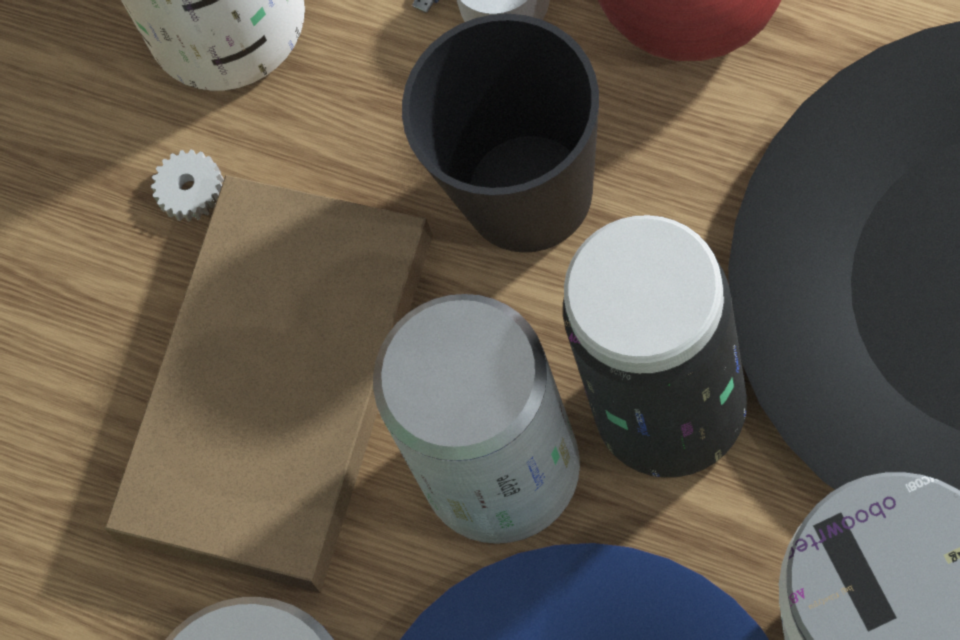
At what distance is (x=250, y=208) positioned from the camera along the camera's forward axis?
1150 mm

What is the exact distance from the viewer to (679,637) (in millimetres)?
1068

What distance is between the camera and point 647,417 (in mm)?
1025

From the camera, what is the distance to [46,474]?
1.143 m

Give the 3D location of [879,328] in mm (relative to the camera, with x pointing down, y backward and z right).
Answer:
(4, -1108, 165)

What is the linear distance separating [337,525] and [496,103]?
7.50 inches

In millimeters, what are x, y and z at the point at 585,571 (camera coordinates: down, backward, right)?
(101, -1080, 42)

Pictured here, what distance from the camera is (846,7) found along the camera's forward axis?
1166 millimetres

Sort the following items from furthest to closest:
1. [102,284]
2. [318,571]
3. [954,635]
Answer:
[102,284], [318,571], [954,635]

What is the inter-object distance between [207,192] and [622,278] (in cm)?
25.5

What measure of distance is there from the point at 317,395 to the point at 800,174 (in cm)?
22.3

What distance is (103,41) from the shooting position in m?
1.213

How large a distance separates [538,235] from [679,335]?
162 millimetres

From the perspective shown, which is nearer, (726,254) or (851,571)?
(851,571)

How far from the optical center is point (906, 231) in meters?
1.121

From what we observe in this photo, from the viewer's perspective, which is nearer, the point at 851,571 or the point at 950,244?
the point at 851,571

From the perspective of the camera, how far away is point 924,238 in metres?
1.119
